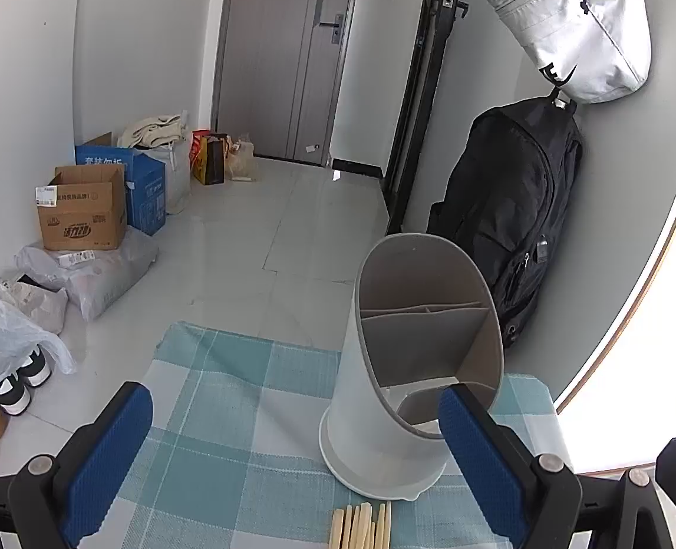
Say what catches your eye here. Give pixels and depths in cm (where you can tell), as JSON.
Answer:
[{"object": "white utensil holder", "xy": [406, 377], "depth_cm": 25.4}, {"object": "white bag", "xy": [577, 12]}, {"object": "teal checked cloth", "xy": [236, 478], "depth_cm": 23.9}, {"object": "black backpack", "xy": [513, 218], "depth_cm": 45.5}, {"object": "tiled floor", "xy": [294, 236], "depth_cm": 151.2}]

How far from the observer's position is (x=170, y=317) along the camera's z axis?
948 mm

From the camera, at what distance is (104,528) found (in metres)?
0.167

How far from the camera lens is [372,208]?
1.984 meters

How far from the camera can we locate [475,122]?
564 mm

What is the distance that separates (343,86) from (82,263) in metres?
1.975

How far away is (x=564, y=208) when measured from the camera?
0.451 metres

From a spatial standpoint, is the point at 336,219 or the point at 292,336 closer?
the point at 292,336

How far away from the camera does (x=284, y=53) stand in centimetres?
207.6

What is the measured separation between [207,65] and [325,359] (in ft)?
7.853

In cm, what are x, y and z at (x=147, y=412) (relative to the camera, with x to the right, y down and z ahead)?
(-5.6, 4.2, 9.2)

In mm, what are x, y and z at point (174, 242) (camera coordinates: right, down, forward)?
(-615, -124, 1272)

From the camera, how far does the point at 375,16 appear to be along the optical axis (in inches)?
75.41

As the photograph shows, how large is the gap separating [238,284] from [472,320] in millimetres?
998

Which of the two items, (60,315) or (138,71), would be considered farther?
(138,71)

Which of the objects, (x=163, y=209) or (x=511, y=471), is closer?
(x=511, y=471)

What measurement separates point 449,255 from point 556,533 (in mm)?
218

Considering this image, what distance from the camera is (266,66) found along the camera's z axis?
6.970 feet
